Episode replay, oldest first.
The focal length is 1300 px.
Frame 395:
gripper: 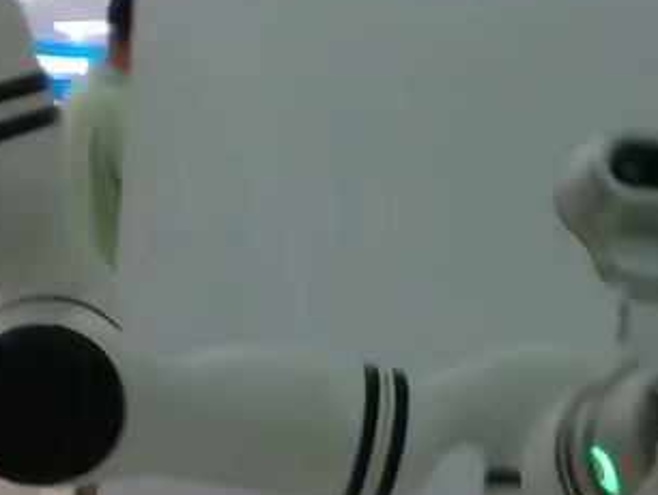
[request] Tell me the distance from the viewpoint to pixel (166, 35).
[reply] 79.3 centimetres
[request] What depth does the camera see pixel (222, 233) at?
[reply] 78.2 centimetres
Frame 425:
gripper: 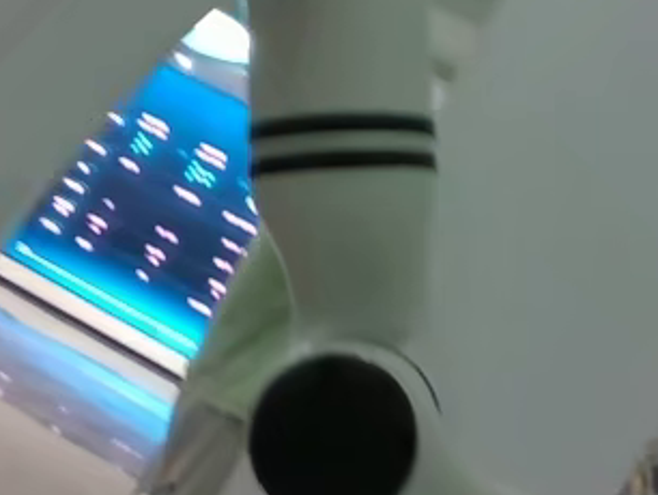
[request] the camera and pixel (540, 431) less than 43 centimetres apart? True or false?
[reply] false
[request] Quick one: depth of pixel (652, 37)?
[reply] 79.1 centimetres
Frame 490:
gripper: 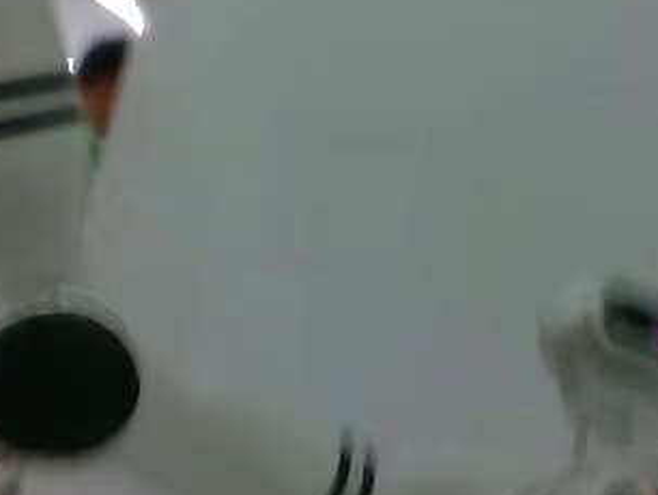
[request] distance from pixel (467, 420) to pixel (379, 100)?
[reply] 19.8 centimetres
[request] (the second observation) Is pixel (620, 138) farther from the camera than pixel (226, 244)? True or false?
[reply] false
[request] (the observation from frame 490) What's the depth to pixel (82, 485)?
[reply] 77.0 centimetres
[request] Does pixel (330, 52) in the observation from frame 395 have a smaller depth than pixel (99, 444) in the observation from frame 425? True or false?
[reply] true
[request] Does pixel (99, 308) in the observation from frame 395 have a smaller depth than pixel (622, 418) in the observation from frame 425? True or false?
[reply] true
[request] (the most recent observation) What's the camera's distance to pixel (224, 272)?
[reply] 77.7 centimetres
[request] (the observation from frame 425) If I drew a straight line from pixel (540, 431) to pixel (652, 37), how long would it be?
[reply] 25.2 centimetres
